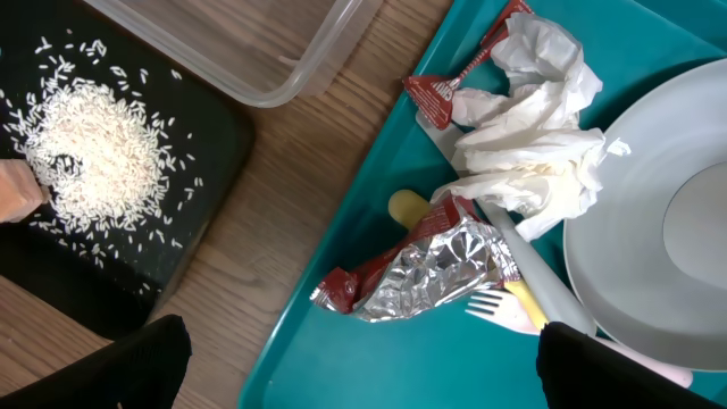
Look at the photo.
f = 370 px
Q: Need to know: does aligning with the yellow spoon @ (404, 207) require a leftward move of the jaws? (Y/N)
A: N
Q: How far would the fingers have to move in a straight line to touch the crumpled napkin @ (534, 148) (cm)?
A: It's 13.3 centimeters.
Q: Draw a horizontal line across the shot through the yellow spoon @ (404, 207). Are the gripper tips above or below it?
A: The gripper tips appear below the yellow spoon @ (404, 207) in the shot.
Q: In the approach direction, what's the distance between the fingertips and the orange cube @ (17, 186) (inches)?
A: Approximately 6.5 inches.
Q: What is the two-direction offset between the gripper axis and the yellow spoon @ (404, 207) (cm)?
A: The gripper should go 2.7 centimeters to the right and 3.6 centimeters down.
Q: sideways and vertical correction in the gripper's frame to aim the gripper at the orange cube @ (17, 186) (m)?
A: In gripper coordinates, pointing the fingers straight at the orange cube @ (17, 186) calls for a shift of 0.243 meters to the left and 0.029 meters down.
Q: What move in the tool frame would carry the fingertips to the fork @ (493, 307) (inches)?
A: In the gripper's own frame, the offset from the fingertips to the fork @ (493, 307) is 3.4 inches to the right, 3.9 inches down and 4.8 inches forward.
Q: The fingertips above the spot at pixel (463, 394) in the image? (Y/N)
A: Y.
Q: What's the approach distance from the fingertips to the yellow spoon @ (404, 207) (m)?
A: Roughly 0.148 meters.
